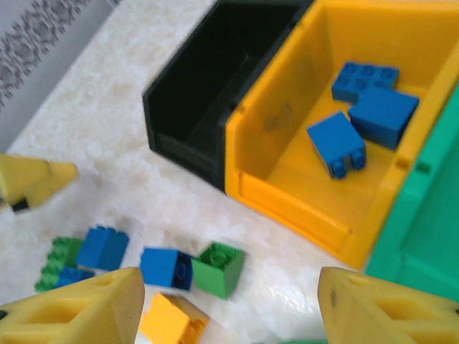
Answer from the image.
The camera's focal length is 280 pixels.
from the fingertips, is the green brick at pixel x=218, y=269 under 9.2 cm away
Return JSON.
Answer:
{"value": false}
From the jaws, how far left or right is the blue brick at pixel x=161, y=266 (cm)? Return JSON. Positive means right.
Answer:
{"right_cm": -6}
Ignoring left-right and up-down, how far ahead of the fingers along the approach axis is the blue brick at pixel x=161, y=266 (cm)? Return JSON.
Answer:
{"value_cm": 11}
